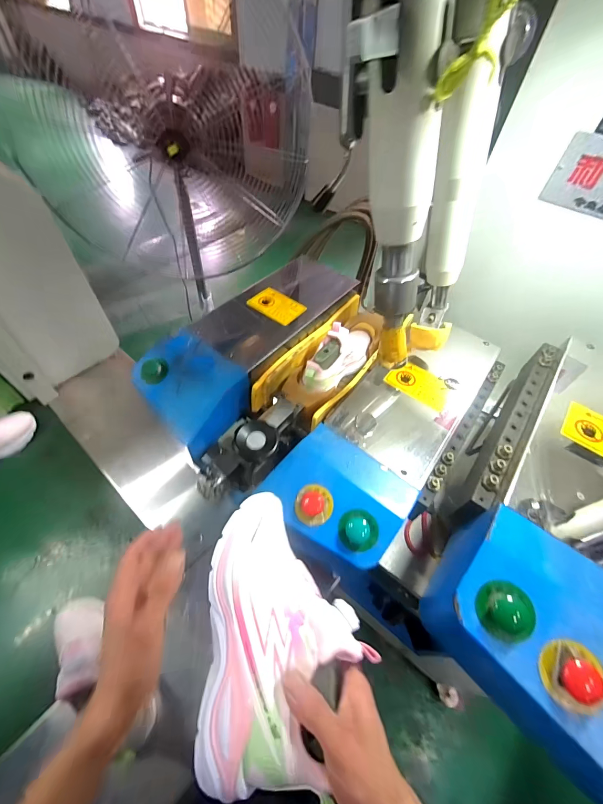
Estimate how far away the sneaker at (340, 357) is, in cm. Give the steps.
Edges: (358, 329), (314, 393)
Physical span across the line of sight ~ 17.1 cm
Apparent span = sqrt((358 - 314)**2 + (393 - 329)**2) = 78 px
Focal length ~ 320 px
Distance = focal length * physical span / apparent span = 320 * 17.1 / 78 = 70.2 cm
